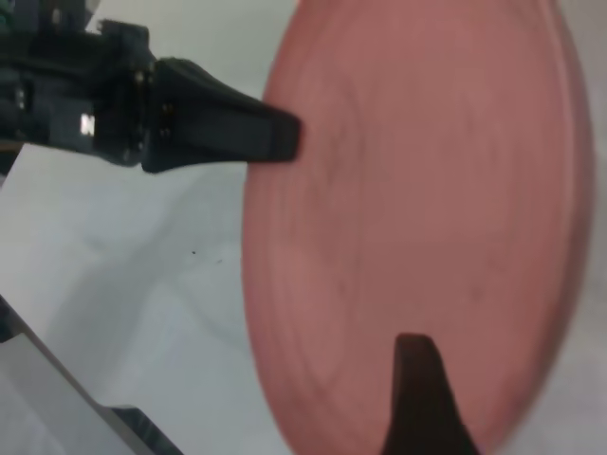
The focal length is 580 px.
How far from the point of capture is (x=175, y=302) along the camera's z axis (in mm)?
512

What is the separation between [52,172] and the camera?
73.2cm

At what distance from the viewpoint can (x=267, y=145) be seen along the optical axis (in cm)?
30.7

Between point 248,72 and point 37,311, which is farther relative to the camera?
point 37,311

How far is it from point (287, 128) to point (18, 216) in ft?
1.846

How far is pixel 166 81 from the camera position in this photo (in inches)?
11.57

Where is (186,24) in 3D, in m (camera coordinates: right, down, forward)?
(-0.129, -0.240, 0.669)

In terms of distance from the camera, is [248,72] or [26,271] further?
[26,271]

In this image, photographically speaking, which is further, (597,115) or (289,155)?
(597,115)

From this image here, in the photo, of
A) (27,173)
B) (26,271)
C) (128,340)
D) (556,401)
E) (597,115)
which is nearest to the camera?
(556,401)

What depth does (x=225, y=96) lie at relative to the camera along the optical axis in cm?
30.0

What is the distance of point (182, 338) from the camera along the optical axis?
1.609 feet

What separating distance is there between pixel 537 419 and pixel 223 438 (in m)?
0.224

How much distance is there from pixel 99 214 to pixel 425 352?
576 millimetres

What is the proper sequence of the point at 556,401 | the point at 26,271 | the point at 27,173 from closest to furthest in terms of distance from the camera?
the point at 556,401, the point at 26,271, the point at 27,173

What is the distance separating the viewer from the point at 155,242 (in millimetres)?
559

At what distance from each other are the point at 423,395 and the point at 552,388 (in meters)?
0.249

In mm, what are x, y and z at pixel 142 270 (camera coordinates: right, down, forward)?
(-149, 37, 554)

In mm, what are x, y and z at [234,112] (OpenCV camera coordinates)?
(-33, -63, 302)

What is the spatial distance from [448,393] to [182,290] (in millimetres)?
434

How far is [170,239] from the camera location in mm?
547

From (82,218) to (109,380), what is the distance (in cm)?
20.9

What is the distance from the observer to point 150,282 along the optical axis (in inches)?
21.33
